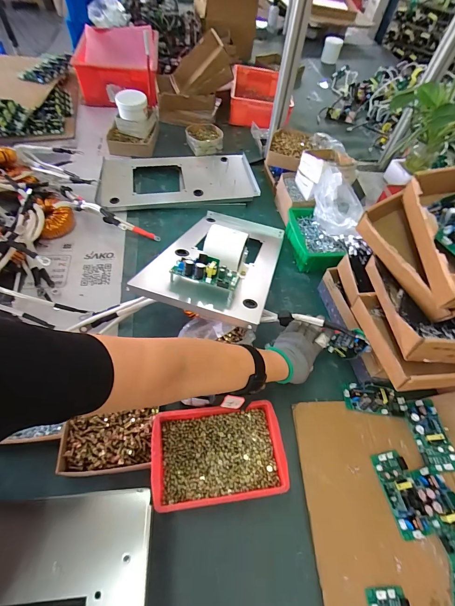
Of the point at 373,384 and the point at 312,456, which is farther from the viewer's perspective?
the point at 373,384

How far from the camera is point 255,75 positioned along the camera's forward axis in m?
1.206

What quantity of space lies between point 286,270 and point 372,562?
0.566 meters

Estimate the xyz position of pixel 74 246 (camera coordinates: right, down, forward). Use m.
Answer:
(-0.382, -0.142, 0.721)

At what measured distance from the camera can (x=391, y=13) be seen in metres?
1.794

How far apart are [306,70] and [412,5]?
3.577ft

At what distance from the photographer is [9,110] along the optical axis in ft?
3.023

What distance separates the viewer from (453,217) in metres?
0.440

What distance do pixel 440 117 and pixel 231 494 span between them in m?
0.920

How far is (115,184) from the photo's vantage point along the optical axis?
2.700 feet

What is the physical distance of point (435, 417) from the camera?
20.75 inches

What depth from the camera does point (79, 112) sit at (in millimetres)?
1079

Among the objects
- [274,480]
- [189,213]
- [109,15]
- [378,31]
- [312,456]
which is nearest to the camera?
[274,480]

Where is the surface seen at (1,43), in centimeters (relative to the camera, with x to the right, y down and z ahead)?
(-128.4, -147.7, 163.8)

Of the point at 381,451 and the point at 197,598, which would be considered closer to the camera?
the point at 197,598

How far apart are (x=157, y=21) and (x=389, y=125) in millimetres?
1138

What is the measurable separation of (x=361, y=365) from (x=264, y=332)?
0.657ft

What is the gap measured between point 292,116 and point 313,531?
1356 millimetres

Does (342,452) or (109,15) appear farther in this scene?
(109,15)

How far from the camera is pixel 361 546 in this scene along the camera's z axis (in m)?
0.435

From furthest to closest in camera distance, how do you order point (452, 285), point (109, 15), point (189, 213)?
point (109, 15) > point (189, 213) > point (452, 285)

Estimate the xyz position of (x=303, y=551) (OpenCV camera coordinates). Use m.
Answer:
(0.115, 0.376, 0.434)

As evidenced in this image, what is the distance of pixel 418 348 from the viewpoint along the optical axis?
405 mm
